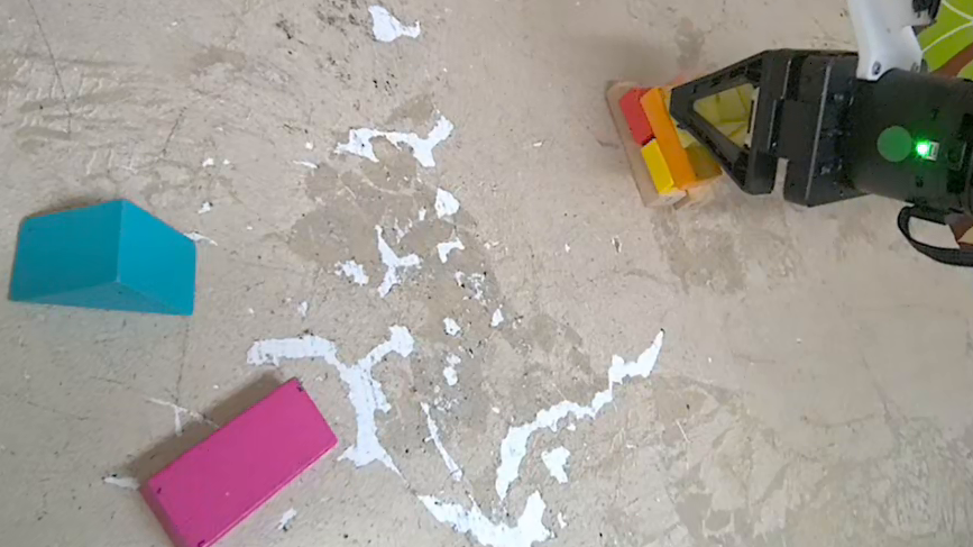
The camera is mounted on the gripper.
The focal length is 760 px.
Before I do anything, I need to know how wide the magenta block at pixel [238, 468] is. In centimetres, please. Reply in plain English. From the image, the width of the magenta block at pixel [238, 468] is estimated at 2.8 cm.
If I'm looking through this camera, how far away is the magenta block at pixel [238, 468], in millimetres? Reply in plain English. The estimated depth of the magenta block at pixel [238, 468] from the camera is 262 mm.
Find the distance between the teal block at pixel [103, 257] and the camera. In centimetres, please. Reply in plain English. The teal block at pixel [103, 257] is at a depth of 25.4 cm.
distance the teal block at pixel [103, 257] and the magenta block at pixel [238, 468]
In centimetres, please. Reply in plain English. distance from the teal block at pixel [103, 257] to the magenta block at pixel [238, 468] is roughly 8.1 cm
